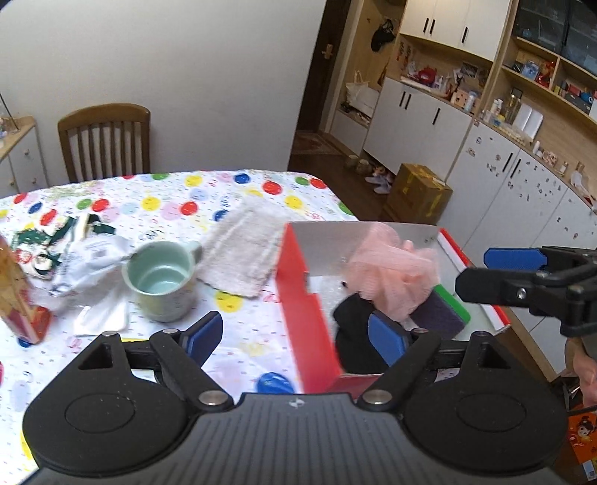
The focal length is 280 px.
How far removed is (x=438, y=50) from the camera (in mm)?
1711

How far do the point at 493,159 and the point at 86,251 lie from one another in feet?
6.527

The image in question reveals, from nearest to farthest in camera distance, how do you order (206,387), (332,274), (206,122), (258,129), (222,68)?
(206,387)
(332,274)
(222,68)
(206,122)
(258,129)

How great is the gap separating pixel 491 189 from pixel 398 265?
1.656 metres

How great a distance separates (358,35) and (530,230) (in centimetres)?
242.3

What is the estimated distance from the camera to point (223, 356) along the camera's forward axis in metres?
0.309

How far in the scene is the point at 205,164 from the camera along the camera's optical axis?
1.260 meters

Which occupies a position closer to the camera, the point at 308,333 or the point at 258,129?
the point at 308,333

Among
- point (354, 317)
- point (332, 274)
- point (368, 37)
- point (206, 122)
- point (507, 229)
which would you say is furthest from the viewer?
point (368, 37)

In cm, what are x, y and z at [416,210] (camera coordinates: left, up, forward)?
(-81.6, 25.8, 176.5)

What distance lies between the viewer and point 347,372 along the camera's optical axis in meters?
0.308

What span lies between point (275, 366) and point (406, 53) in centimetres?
269.8

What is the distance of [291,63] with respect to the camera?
1067 millimetres

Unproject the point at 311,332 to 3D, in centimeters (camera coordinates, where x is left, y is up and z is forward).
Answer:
(-1.6, -8.5, 27.5)

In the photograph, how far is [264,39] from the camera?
94.1cm

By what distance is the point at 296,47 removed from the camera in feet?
3.338

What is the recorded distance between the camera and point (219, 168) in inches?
51.45

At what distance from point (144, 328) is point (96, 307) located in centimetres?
8.0

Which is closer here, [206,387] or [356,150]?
[206,387]

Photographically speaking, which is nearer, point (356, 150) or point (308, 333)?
point (308, 333)

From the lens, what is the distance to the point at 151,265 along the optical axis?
33.1 centimetres

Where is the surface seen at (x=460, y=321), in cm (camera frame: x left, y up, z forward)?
(-22.4, -9.9, 32.4)

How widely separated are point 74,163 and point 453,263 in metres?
1.401
